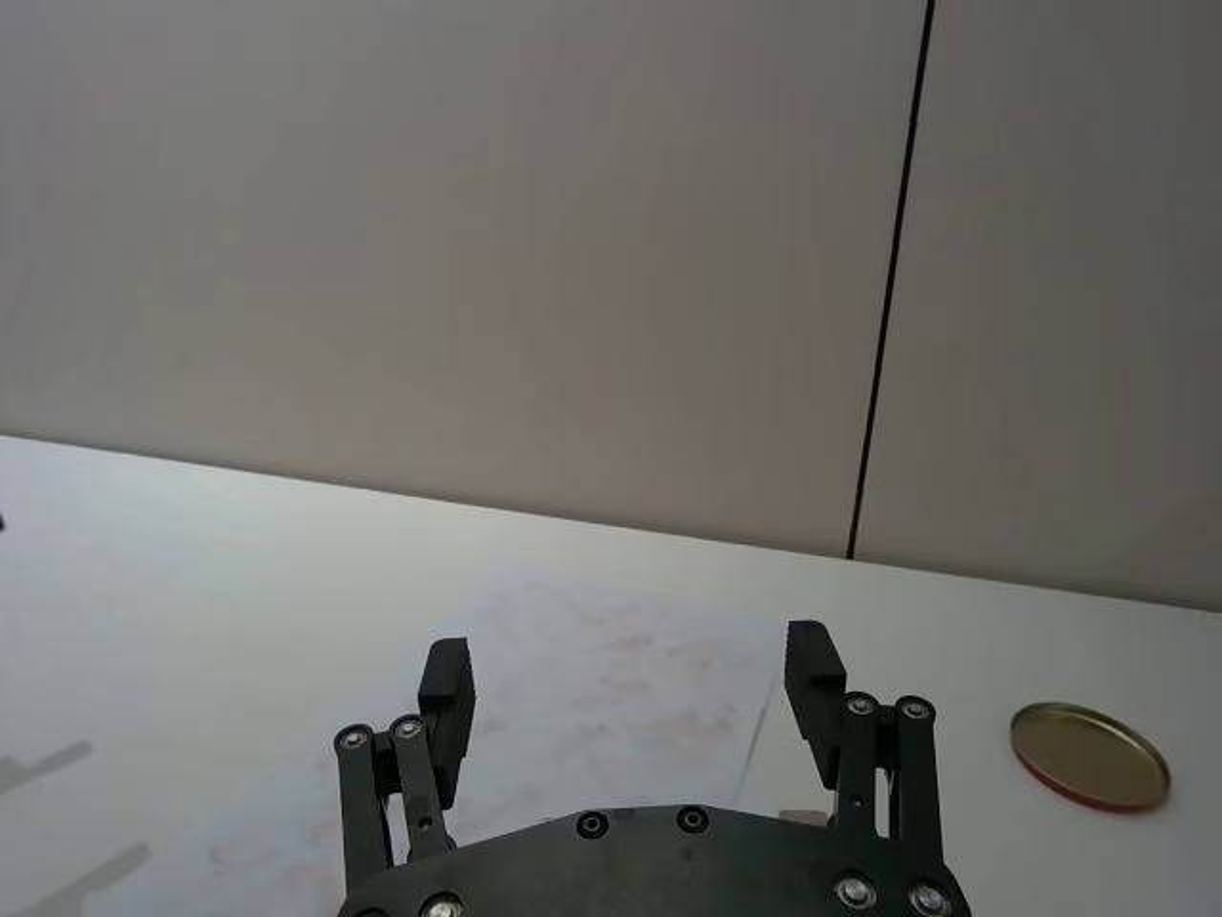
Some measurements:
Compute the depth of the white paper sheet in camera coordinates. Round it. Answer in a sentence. From the lens, the white paper sheet is about 40 centimetres away.
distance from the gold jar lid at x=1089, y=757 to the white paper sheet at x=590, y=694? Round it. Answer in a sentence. The Euclidean distance from the gold jar lid at x=1089, y=757 to the white paper sheet at x=590, y=694 measures 25 centimetres.
